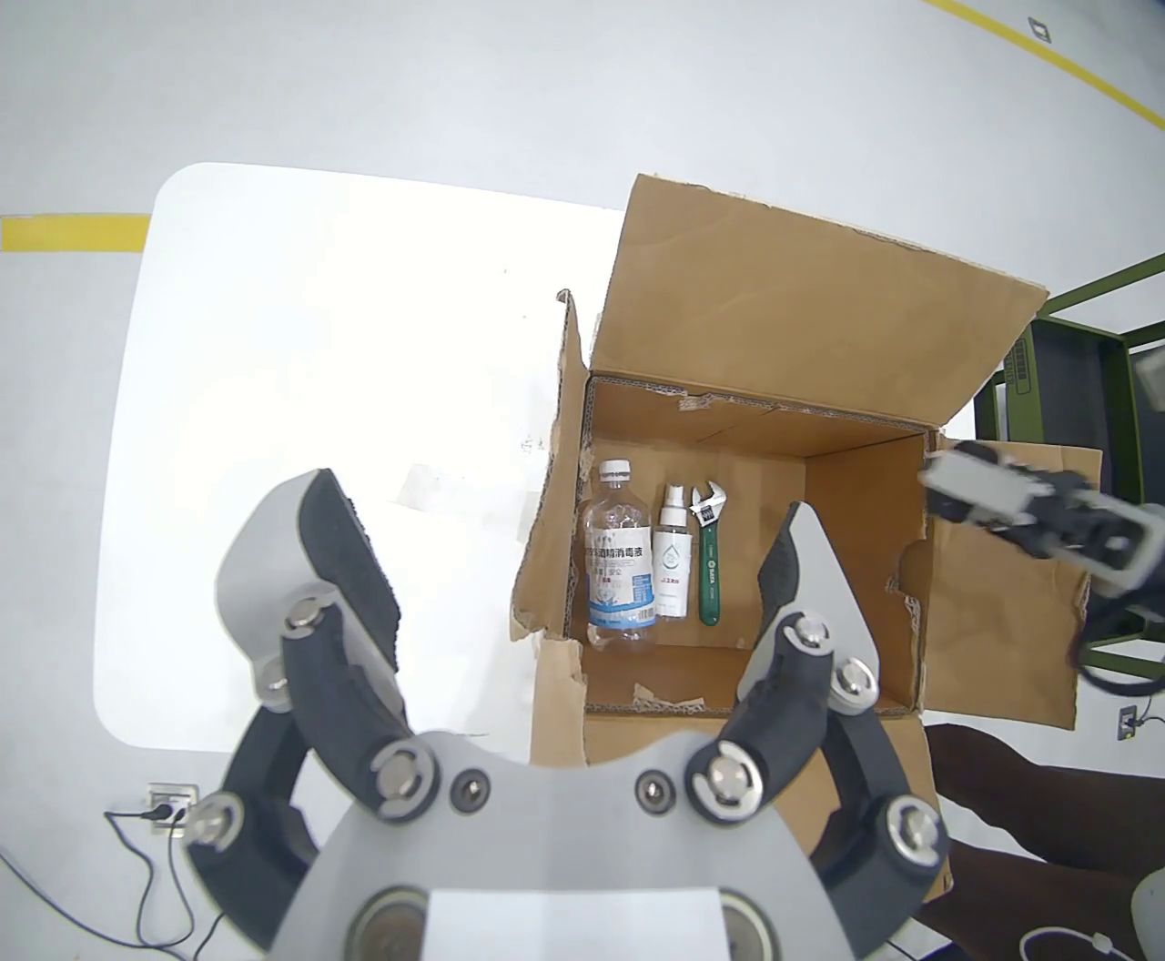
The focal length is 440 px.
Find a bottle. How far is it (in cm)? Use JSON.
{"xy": [616, 521], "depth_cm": 40.2}
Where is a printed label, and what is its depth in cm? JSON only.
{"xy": [621, 595], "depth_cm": 39.0}
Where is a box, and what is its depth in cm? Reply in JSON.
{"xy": [774, 355], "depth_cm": 30.1}
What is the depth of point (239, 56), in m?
1.020
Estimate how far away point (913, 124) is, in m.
1.376
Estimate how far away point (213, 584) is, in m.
0.402
